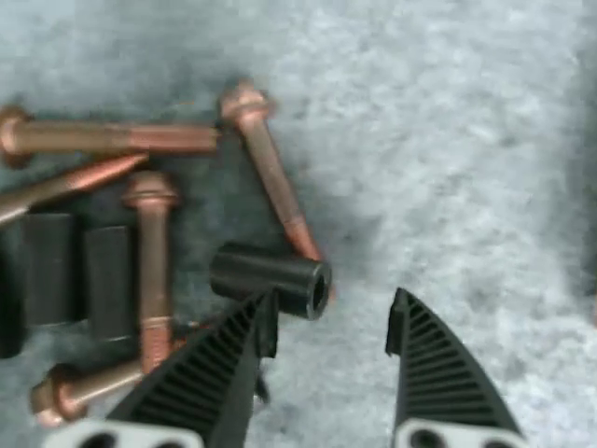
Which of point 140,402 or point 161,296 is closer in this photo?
point 140,402

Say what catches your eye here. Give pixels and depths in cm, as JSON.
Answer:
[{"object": "bolt", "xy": [271, 168], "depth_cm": 13.6}]

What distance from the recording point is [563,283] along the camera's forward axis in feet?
0.468

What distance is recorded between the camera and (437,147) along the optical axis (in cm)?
14.3

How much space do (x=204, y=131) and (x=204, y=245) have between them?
0.037 meters

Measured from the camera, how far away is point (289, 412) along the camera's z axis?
139 millimetres

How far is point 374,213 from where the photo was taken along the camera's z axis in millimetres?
142

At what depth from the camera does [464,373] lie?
3.55 inches

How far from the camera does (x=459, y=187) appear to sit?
0.143 metres

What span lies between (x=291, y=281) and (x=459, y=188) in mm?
66

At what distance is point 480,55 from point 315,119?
61 mm

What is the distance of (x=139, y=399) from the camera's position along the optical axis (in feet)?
0.267

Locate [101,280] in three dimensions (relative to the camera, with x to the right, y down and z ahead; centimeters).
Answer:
(-6.2, 1.7, 12.7)

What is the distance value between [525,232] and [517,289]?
0.019 metres

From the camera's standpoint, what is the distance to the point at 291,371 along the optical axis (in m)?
0.139

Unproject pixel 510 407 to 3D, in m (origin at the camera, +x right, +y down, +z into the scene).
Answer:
(0.067, 0.061, 0.140)

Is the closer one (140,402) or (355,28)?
(140,402)
